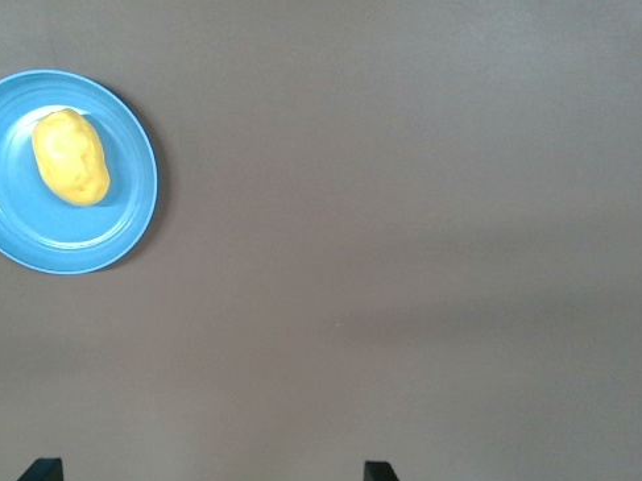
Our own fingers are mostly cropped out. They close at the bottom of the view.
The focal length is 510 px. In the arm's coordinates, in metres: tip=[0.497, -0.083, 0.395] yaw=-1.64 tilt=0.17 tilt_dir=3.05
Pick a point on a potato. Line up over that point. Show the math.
Potato: pixel (66, 140)
Going straight down, the gripper lands at: (239, 236)
Offset right in the image ≈ -0.157 m
Offset up in the image ≈ 0.103 m
Image right, in the arm's axes = (cos(yaw), sin(yaw)) = (cos(-1.64), sin(-1.64)) = (-0.069, -0.998)
Image up, in the arm's axes = (-sin(yaw), cos(yaw)) = (0.998, -0.069)
Move = offset right * image right + offset up * image up = -0.157 * (-0.069, -0.998) + 0.103 * (0.998, -0.069) = (0.114, 0.150) m
Goal = tip + move = (0.497, -0.083) + (0.114, 0.150) = (0.611, 0.067) m
Length of the move = sqrt(0.114^2 + 0.150^2) = 0.188 m
Lined up before the move (within 0.02 m)? 0.188 >= 0.02, so no
